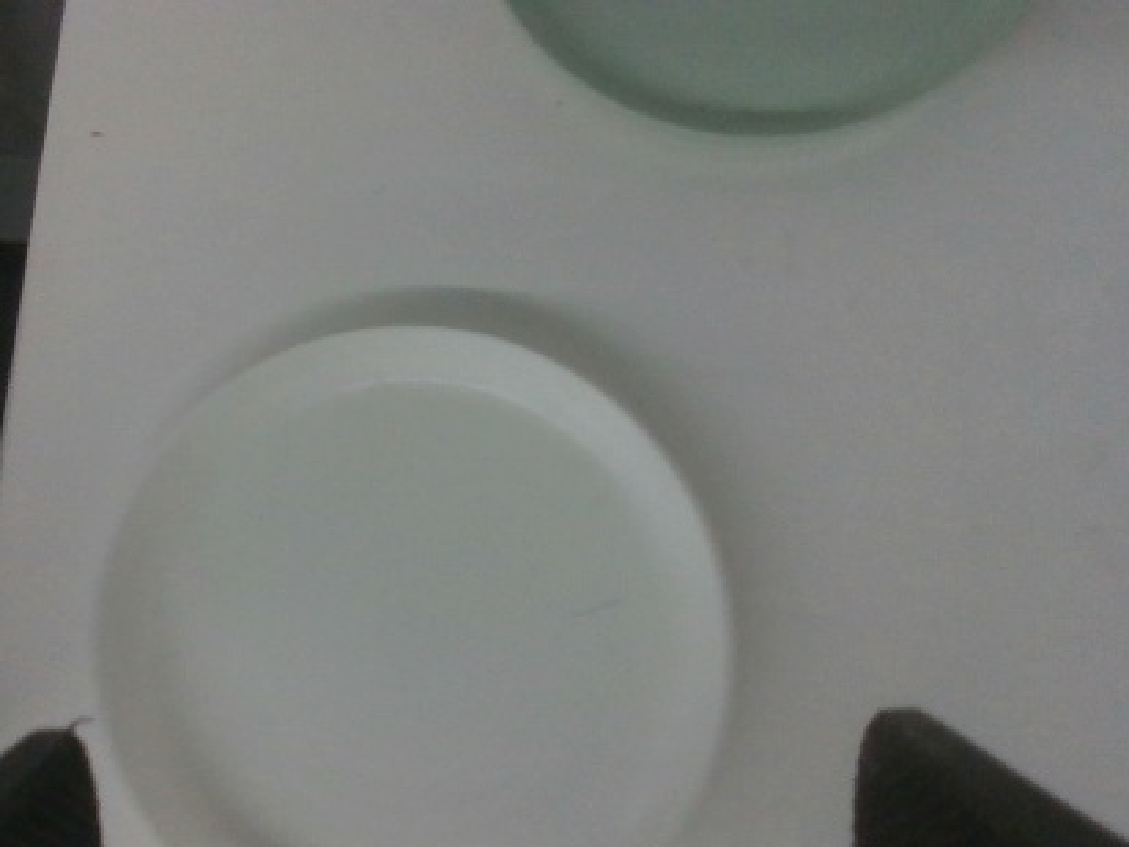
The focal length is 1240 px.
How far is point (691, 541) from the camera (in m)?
0.36
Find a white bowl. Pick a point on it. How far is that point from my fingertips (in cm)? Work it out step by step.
Where the fingertips would meet: pixel (479, 817), depth ≈ 11.9 cm
White bowl: pixel (417, 645), depth ≈ 37.3 cm
Forward = object depth - fingertip depth = 37.3 - 11.9 = 25.4 cm
Right of the fingertips ≈ -1.0 cm
Down from the fingertips ≈ 1.4 cm
Straight-line distance = √(forward² + right² + down²) = √(25.4² + (-1.0)² + 1.4²) = 25.5 cm
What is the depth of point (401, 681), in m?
0.37
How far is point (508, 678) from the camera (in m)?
0.37
